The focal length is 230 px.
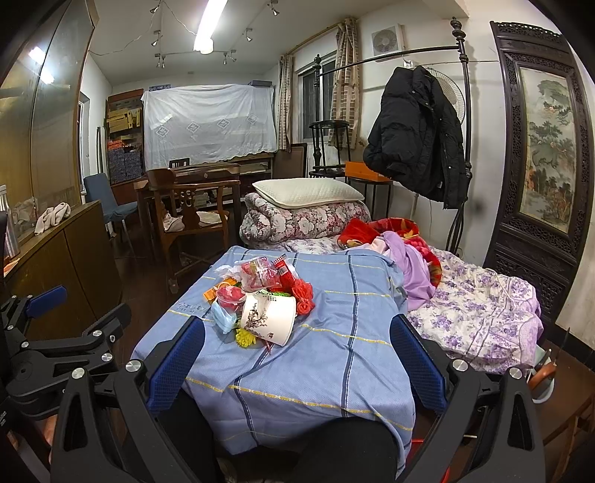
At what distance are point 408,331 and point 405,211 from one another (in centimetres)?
178.6

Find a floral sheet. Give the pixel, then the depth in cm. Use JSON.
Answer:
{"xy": [475, 308], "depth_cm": 65.4}

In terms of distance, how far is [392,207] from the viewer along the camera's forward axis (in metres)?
1.765

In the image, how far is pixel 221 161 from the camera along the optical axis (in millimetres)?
3003

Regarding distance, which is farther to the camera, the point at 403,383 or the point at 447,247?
the point at 447,247

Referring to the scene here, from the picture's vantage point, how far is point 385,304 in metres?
0.475

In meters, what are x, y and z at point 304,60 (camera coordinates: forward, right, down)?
(2.243, 0.066, -2.557)

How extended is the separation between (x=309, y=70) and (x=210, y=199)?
2294 millimetres

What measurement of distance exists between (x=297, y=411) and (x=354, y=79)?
7.783ft

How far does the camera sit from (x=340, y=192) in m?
1.489

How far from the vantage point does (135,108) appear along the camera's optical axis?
215.7cm

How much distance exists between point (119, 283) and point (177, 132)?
235.1 cm

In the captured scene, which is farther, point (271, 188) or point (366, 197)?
point (366, 197)

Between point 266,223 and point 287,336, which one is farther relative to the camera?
point 266,223

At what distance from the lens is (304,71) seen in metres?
2.378

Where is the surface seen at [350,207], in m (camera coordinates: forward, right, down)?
(1.515, 0.351, -0.311)

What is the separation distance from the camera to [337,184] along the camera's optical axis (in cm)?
151.1

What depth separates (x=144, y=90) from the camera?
211.0 cm
